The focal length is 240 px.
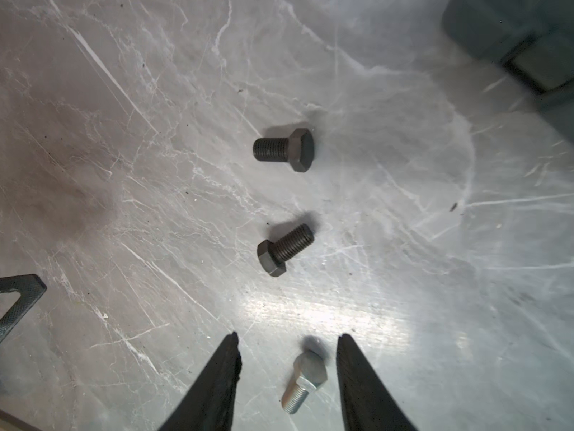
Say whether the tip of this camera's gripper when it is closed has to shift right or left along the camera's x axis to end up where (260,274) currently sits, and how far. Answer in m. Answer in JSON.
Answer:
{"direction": "left", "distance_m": 0.021}

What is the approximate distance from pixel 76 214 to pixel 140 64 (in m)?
0.168

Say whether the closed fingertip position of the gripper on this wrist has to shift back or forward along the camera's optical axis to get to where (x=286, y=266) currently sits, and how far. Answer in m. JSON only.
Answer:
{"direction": "forward", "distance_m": 0.098}

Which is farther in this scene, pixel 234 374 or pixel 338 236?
pixel 338 236

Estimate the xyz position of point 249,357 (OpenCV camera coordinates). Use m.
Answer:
(-0.033, 0.119, 0.221)

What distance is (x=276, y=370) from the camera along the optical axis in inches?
8.42

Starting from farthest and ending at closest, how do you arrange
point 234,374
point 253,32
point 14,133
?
point 14,133
point 253,32
point 234,374

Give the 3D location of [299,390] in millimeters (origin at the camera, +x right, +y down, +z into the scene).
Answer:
(10, 127, 191)

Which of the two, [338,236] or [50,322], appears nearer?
[338,236]

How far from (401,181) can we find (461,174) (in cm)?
3.4

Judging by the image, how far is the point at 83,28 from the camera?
8.60 inches

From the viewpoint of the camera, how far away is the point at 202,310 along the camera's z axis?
229mm

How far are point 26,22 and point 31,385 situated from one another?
439 millimetres

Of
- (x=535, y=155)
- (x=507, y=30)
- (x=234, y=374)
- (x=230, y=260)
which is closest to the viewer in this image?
(x=234, y=374)

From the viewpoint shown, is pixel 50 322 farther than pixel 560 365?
Yes

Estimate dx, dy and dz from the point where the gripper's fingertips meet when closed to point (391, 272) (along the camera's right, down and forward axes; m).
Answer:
(0.074, -0.011, 0.073)

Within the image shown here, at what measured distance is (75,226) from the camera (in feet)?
0.874

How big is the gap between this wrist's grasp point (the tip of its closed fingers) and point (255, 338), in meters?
0.133

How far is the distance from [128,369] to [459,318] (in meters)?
0.332

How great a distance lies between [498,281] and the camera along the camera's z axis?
15.0cm

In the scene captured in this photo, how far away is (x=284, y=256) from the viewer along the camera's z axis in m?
0.174

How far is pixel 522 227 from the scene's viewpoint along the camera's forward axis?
0.464 ft

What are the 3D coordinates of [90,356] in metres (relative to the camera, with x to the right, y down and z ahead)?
(-0.237, 0.160, 0.297)

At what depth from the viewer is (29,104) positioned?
10.14 inches

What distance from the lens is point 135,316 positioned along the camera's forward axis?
26.0 centimetres

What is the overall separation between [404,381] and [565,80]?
0.188 meters

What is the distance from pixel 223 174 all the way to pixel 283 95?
0.245ft
